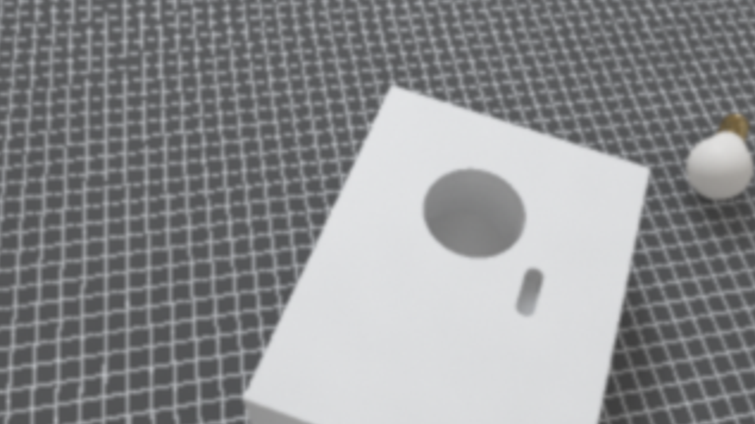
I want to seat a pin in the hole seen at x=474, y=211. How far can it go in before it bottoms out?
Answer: roughly 3.5 cm
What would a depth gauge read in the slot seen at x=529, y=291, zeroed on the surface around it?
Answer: roughly 0.9 cm
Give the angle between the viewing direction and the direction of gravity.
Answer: roughly 31°
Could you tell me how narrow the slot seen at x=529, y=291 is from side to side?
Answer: roughly 0.7 cm
